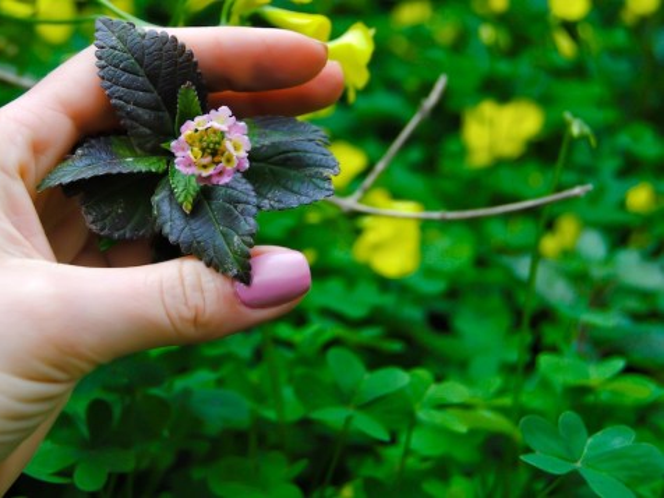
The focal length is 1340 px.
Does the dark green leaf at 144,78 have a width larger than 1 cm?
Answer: Yes
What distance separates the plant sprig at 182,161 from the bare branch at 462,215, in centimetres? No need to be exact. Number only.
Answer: 11
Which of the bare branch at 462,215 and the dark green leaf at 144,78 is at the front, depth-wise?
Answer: dark green leaf
